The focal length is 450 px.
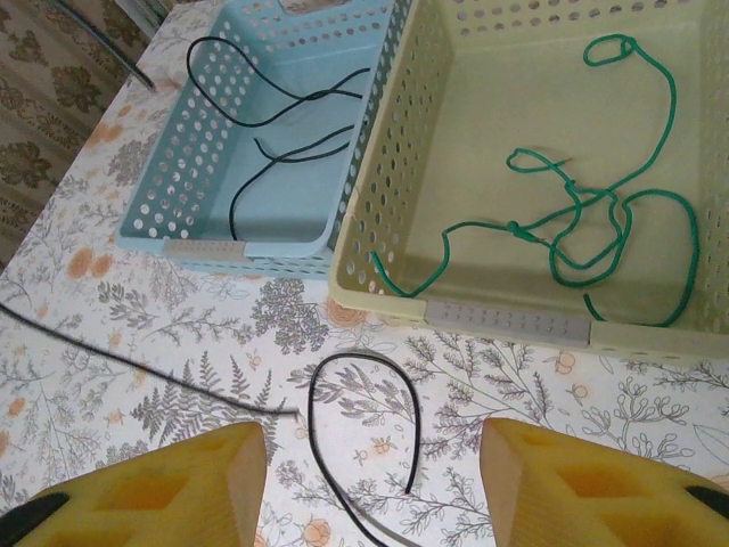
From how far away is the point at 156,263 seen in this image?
46.0 cm

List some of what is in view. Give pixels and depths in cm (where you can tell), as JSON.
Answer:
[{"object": "knotted green cable", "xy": [518, 228]}, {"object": "yellow basket", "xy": [387, 194], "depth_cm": 31.5}]

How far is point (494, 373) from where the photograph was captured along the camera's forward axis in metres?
0.289

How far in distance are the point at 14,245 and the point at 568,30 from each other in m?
0.754

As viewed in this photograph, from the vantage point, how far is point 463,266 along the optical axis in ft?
1.060

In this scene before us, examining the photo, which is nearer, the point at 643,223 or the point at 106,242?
the point at 643,223

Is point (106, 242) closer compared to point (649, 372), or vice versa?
point (649, 372)

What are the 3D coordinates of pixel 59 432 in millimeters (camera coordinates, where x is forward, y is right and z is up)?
(415, -291, -150)

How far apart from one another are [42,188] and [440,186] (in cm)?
62.6

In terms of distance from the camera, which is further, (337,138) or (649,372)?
(337,138)

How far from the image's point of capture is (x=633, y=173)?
29.7 cm

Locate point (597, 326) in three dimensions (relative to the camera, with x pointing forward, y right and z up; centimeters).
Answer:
(20.0, 10.4, -2.4)

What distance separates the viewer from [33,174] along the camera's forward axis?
2.120 feet

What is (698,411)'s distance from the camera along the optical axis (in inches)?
9.43

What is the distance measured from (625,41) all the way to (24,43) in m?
0.739

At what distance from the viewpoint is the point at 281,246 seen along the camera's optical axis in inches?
11.46

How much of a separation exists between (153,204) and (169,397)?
17.0 cm

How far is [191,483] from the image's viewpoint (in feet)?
0.219
